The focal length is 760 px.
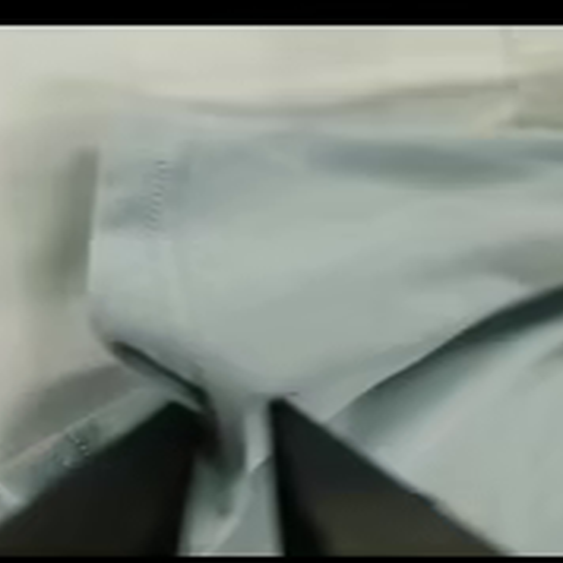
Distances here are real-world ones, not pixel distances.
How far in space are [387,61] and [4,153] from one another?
12.2 cm

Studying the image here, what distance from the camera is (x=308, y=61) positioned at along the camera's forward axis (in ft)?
0.78

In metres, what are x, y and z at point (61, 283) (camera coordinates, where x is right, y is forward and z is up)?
(-0.062, 0.213, 0.000)

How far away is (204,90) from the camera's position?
22.9cm

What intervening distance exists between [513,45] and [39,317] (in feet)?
0.58

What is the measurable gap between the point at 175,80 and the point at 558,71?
0.431 ft

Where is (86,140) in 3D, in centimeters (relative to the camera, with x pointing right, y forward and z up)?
(-5.6, 21.8, 4.1)

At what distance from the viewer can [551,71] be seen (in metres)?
0.26

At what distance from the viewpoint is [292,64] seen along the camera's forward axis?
0.778ft

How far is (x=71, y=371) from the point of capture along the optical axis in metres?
0.21

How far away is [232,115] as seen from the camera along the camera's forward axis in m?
0.23

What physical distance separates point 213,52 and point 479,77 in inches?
3.52

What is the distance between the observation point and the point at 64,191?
8.47 inches

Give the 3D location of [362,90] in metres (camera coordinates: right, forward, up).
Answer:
(0.025, 0.243, 0.060)

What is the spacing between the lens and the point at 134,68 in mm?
221

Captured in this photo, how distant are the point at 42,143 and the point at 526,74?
160 millimetres

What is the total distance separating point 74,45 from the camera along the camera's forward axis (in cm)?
21.6

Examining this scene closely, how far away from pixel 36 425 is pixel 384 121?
0.14 meters
